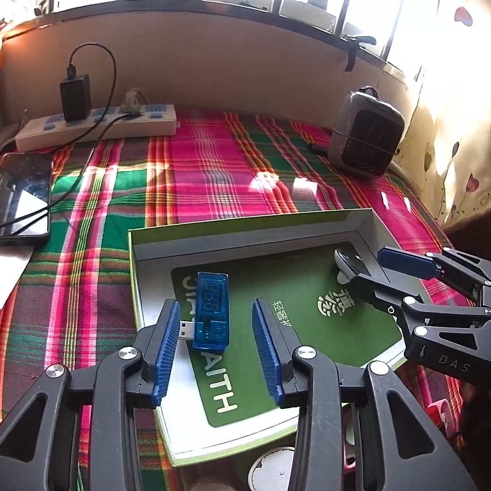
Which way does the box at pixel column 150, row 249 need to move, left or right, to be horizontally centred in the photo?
right
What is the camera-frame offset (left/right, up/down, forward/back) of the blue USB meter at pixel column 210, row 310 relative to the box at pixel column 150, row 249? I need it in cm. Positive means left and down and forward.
[-5, +4, -3]
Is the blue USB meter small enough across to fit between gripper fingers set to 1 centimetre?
no
